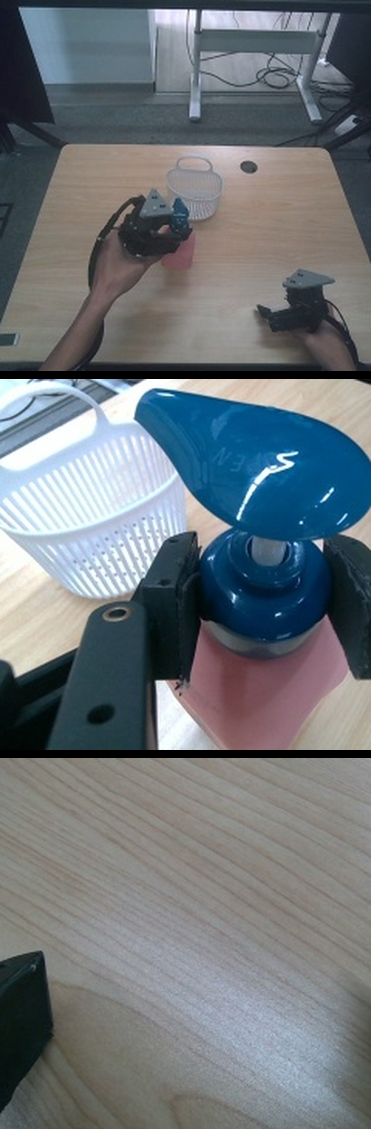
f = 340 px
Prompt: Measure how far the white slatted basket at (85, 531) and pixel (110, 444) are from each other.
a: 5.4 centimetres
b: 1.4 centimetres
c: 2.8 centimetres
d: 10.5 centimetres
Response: d

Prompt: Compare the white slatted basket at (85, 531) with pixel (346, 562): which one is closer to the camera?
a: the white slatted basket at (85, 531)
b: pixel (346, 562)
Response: b

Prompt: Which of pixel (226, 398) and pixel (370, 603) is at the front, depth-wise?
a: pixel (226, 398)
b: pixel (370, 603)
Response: b

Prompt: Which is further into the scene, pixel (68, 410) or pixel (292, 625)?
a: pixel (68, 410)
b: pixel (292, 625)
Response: a

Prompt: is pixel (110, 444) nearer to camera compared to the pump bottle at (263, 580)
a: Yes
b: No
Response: b

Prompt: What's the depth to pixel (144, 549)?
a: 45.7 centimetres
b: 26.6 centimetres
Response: b

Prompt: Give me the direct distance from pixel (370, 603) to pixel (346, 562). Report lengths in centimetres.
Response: 1.6 centimetres

